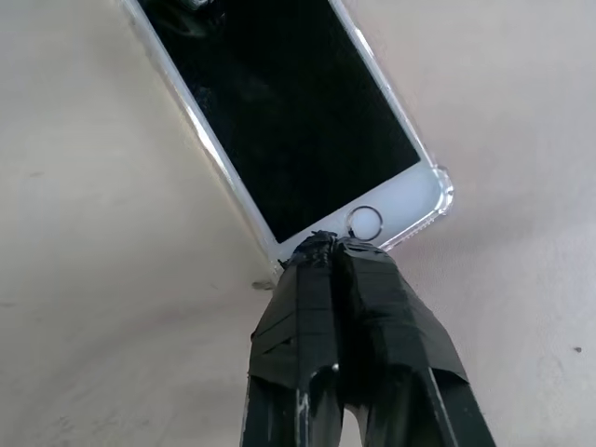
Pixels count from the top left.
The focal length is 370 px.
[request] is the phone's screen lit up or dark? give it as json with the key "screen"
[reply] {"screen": "dark"}
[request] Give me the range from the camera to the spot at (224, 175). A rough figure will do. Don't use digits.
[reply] Ten centimetres.
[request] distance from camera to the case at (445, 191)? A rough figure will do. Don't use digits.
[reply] Eleven centimetres.
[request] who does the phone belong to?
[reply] can't tell from the photo
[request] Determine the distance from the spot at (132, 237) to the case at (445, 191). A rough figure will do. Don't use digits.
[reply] Nine centimetres.
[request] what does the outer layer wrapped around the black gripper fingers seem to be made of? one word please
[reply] tape
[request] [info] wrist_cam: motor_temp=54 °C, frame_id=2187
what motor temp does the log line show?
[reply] the log line shows a motor temp of 54 °c.
